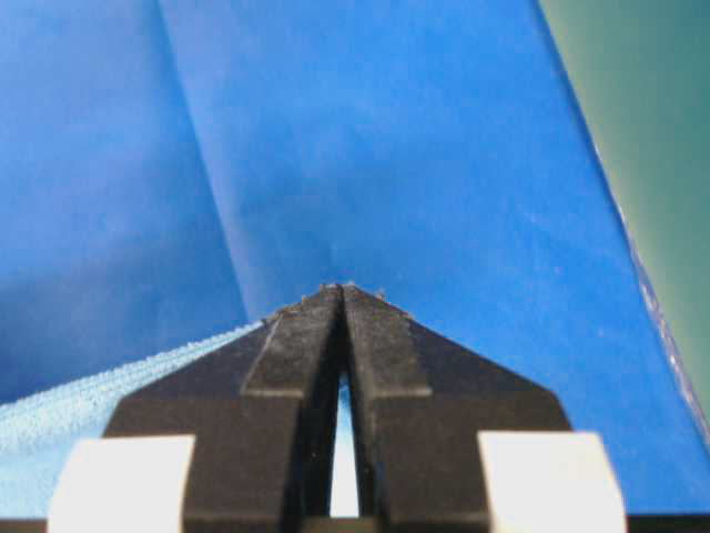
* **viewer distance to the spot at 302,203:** 29.5 centimetres
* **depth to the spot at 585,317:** 29.8 centimetres
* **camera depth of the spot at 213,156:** 29.6 centimetres
